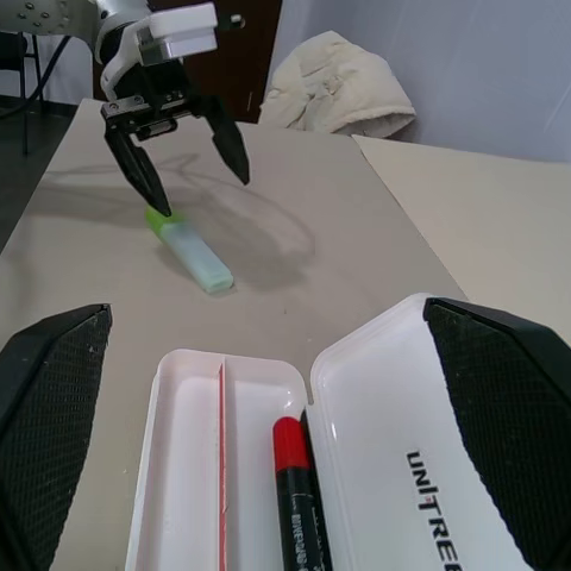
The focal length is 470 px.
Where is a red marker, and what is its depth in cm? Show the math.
Pixel: (299, 520)
Edges: (278, 497), (312, 493)
Apparent size = √((312 − 278)² + (497 − 493)²) = 34 px
Actual size ≈ 1.7 cm
Depth = focal length × actual size / apparent size = 470 × 1.7 / 34 = 23.5 cm
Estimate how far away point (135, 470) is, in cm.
24.1
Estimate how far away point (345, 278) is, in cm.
41.8
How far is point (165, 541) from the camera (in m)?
0.21
